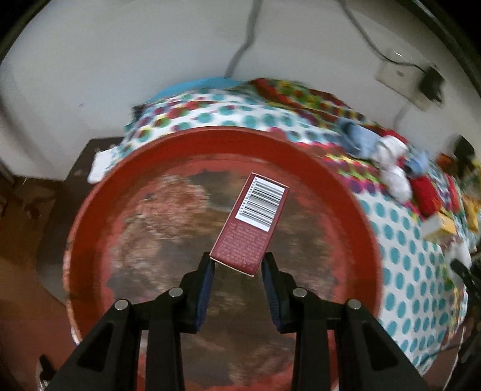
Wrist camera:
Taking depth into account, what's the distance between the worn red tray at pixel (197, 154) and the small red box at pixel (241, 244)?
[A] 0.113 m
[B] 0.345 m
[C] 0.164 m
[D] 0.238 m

[C]

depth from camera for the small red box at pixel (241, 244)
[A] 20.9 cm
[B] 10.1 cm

[B]

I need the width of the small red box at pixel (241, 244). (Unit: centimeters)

2.8 cm.

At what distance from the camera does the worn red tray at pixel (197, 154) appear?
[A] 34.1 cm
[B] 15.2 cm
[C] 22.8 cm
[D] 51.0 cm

[C]

